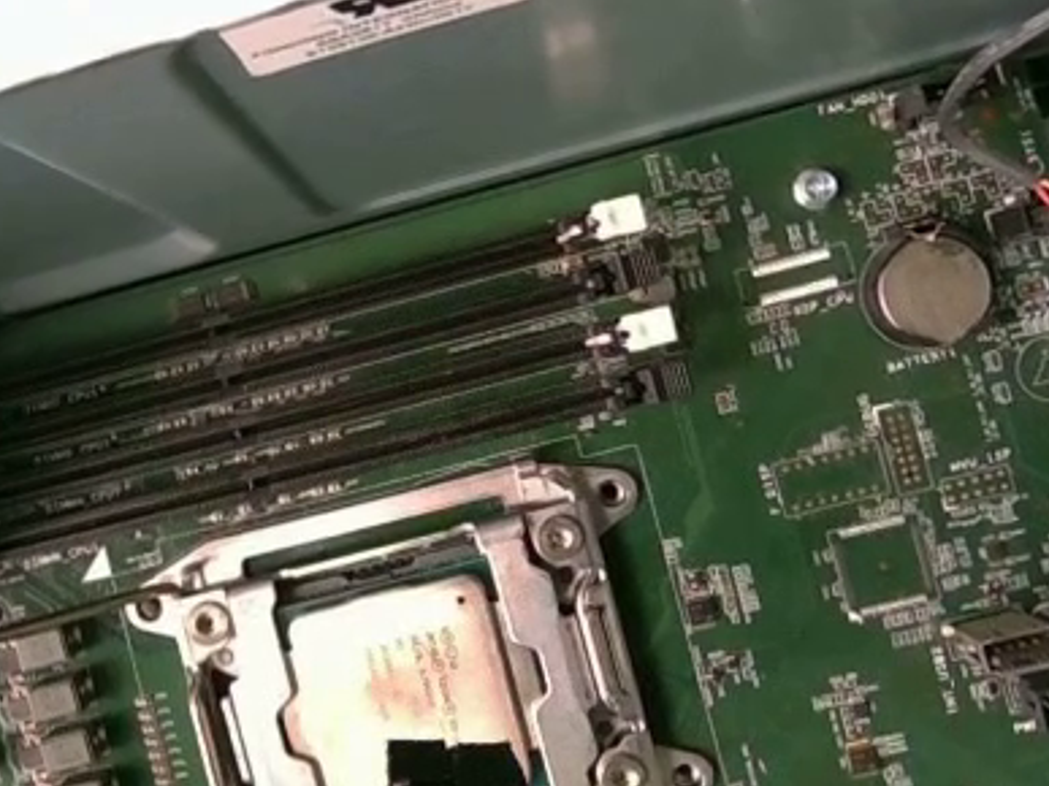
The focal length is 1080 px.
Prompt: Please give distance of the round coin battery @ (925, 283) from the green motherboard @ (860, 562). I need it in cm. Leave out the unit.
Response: 5.4

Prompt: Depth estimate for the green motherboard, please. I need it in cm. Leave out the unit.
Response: 20.2

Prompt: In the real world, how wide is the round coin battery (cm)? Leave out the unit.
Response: 2.2

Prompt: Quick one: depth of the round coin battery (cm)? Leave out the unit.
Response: 19.6

